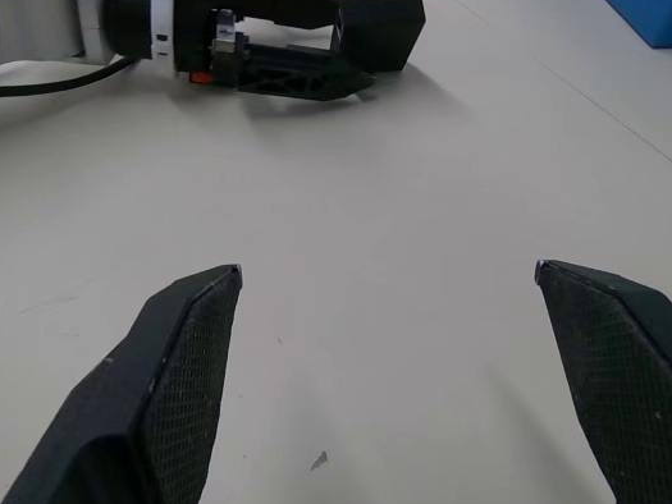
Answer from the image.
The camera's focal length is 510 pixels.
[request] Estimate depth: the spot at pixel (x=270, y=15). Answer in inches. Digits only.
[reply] 12.1
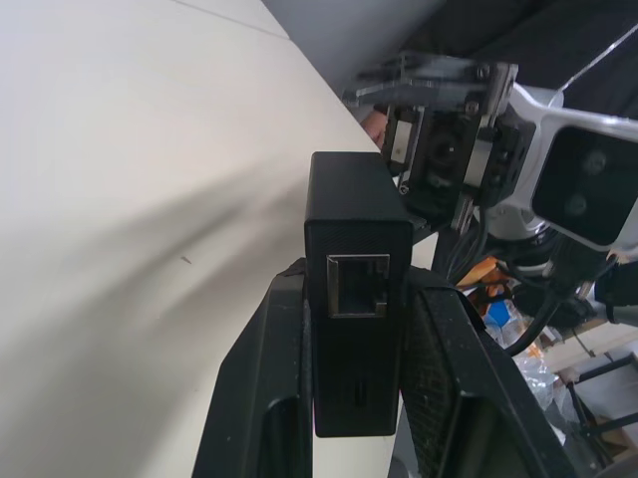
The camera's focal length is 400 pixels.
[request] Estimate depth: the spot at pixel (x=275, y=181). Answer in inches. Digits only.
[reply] 12.4
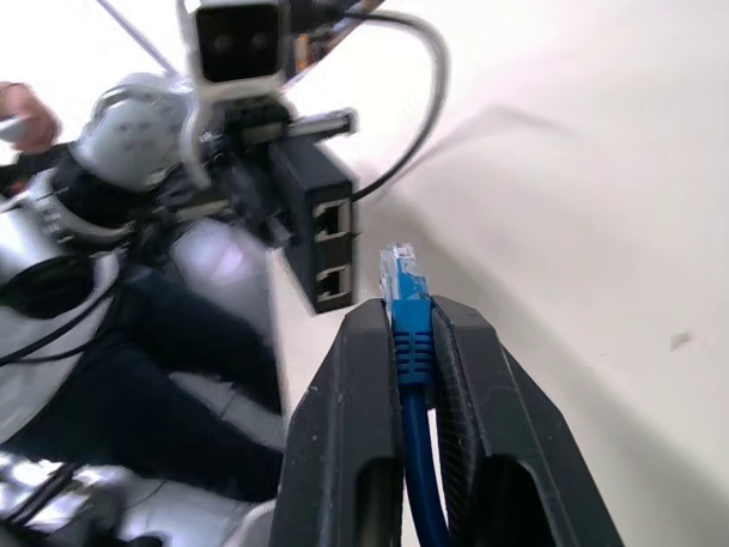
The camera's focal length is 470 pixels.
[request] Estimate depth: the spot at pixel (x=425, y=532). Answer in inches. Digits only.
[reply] 2.8
